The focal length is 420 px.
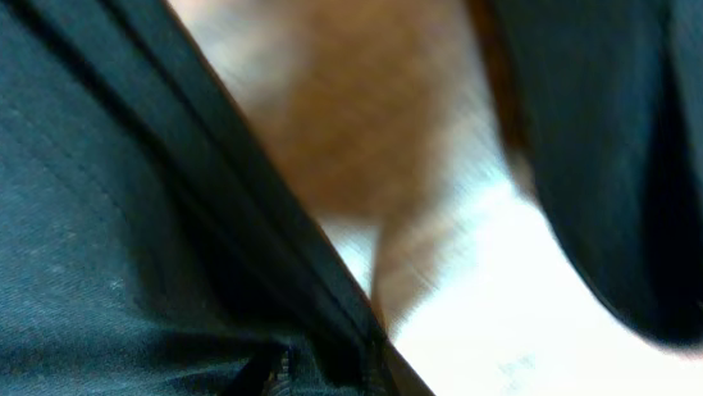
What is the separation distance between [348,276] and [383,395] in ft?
0.078

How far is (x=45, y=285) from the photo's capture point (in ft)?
0.248

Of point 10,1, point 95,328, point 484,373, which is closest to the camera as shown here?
point 10,1

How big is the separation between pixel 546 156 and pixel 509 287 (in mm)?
34

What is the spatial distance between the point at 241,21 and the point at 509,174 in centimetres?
5.3

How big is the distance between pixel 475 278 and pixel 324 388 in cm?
4.2

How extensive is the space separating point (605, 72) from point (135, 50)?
71 mm

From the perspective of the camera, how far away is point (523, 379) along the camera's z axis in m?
0.103

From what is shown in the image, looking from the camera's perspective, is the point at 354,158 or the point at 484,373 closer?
the point at 354,158

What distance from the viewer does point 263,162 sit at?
0.240 ft

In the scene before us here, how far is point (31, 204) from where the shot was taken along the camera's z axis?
0.069m

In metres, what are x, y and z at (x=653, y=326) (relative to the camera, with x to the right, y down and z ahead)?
(0.046, 0.019, 0.064)

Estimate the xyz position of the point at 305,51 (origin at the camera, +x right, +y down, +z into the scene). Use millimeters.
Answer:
(-7, -23, 66)

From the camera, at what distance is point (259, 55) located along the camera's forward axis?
0.217 feet

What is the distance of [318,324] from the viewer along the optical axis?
0.087 metres

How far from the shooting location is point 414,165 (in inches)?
2.98

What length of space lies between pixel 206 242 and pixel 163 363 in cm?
3.1

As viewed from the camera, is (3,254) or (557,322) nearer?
(3,254)

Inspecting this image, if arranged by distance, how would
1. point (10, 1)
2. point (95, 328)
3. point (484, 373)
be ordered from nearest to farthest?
point (10, 1)
point (95, 328)
point (484, 373)

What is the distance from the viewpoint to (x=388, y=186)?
0.077 meters

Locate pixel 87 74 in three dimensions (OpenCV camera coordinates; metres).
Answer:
(-0.041, -0.019, 0.063)

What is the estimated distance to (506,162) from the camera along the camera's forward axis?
0.249ft
